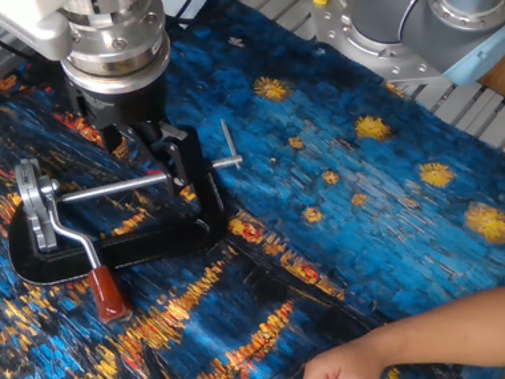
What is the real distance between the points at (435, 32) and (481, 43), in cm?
6.5
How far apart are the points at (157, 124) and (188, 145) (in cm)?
3.4
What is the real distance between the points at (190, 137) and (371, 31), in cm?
54.8
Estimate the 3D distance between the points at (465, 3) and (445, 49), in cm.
8.3
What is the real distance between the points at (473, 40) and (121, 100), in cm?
55.1
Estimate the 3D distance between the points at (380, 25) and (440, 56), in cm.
12.2
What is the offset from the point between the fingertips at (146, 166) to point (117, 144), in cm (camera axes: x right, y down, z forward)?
-3.3, -2.5, 1.2
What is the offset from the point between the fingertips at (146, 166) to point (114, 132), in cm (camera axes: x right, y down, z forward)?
-3.3, -3.6, -0.4
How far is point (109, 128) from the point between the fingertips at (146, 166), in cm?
5.4
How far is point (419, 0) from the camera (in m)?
0.888
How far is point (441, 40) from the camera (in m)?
0.866
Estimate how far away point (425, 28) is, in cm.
88.5
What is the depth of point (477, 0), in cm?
79.1
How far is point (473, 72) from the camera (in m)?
0.875
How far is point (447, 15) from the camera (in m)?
0.831
